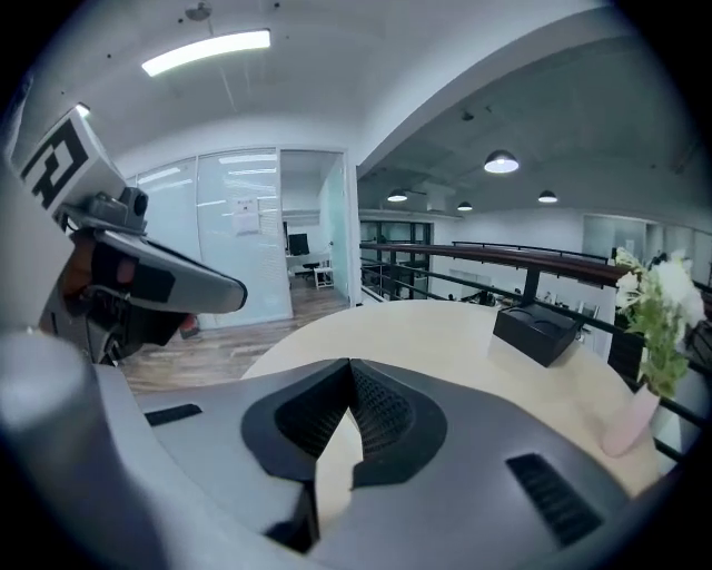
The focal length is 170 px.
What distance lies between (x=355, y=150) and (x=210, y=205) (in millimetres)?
2089

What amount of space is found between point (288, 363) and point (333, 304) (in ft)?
7.855

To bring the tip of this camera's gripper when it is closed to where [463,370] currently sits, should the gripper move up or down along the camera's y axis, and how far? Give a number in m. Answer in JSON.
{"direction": "down", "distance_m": 0.155}

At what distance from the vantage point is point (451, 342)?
1.385 feet

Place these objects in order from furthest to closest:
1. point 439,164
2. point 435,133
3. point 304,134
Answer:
point 439,164
point 435,133
point 304,134

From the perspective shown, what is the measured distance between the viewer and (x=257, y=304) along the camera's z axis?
2.110 metres

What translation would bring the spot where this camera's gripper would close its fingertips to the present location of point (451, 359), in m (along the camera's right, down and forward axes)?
(0.250, 0.144, 0.251)

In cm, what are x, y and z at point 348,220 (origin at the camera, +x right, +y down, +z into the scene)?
(-5.9, -82.3, 227.5)

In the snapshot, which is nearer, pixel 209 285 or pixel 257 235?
pixel 209 285

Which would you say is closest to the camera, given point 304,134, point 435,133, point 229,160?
point 229,160

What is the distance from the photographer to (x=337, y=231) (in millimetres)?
2715

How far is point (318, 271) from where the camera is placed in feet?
12.095

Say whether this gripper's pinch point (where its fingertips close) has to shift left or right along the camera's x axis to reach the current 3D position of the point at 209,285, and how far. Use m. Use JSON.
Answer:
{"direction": "left", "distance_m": 0.097}

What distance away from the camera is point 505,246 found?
165.10 inches

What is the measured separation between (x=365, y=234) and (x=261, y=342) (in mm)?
5068

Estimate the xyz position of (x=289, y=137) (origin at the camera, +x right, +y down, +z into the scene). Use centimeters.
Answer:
(-83.0, -187.1, 173.4)

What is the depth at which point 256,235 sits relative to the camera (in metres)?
1.931

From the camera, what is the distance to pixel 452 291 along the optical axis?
221.17 inches

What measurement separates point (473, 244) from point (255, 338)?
22.479ft

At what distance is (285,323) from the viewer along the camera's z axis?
2154mm

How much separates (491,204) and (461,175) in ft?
4.544

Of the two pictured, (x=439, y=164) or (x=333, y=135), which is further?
(x=439, y=164)

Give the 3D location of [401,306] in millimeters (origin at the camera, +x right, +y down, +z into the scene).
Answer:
(205, 116, 692)

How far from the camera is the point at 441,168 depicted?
4.231 m

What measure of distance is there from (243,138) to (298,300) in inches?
106.60

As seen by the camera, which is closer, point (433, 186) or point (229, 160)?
point (229, 160)

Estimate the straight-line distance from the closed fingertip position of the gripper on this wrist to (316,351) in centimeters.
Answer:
36.9
